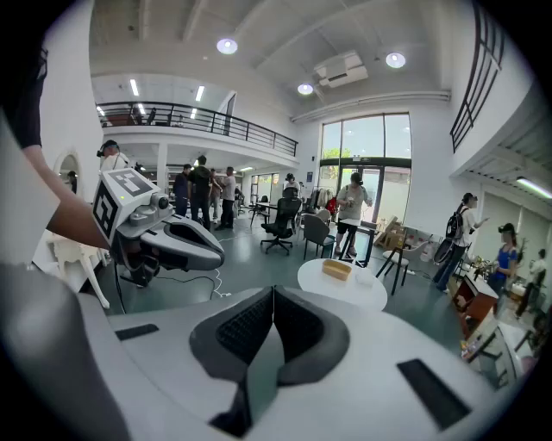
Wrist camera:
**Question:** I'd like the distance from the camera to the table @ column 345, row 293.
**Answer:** 54.5 centimeters

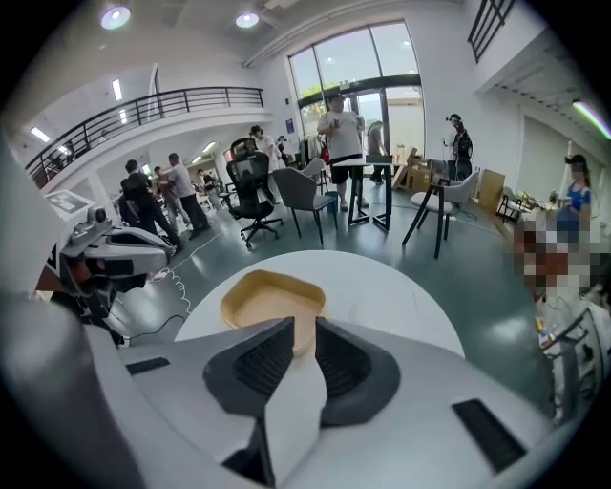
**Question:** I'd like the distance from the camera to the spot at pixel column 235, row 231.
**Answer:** 227.1 centimeters

